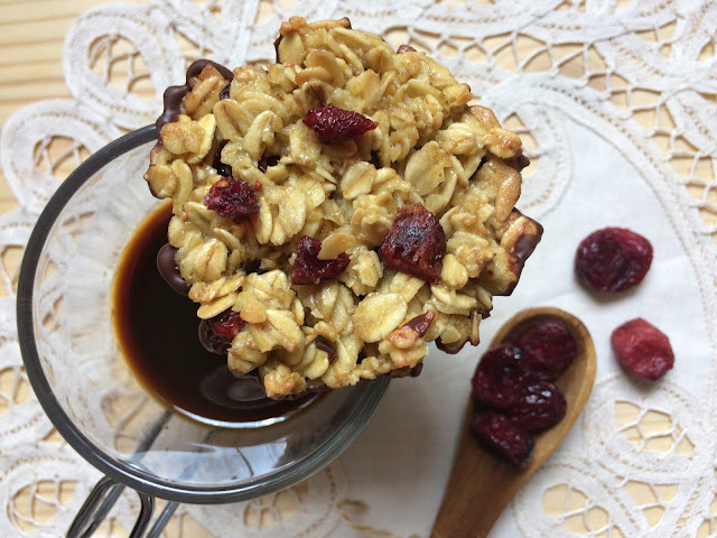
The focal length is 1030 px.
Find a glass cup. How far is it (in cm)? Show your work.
Location: (111, 386)
Edge pixels: (37, 221), (242, 500)
Size in pixels = sqrt((242 - 37)^2 + (500 - 221)^2) = 346 px
Physical size: about 7.0 cm
Distance = focal length * physical size / size in pixels = 1030 * 7.0 / 346 = 20.8 cm
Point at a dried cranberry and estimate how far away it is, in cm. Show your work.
Location: (613, 259)
Edge pixels: (575, 266), (651, 252)
Size in pixels = sqrt((651 - 575)^2 + (266 - 252)^2) = 77 px
Physical size: about 1.8 cm
Distance = focal length * physical size / size in pixels = 1030 * 1.8 / 77 = 24.1 cm
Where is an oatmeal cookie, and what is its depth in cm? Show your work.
Location: (340, 205)
Edge pixels: (168, 104), (508, 293)
Size in pixels = sqrt((508 - 168)^2 + (293 - 104)^2) = 389 px
Physical size: about 6.5 cm
Distance = focal length * physical size / size in pixels = 1030 * 6.5 / 389 = 17.2 cm
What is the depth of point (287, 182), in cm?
17.5
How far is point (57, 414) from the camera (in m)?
0.201
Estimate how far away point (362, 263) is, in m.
0.172
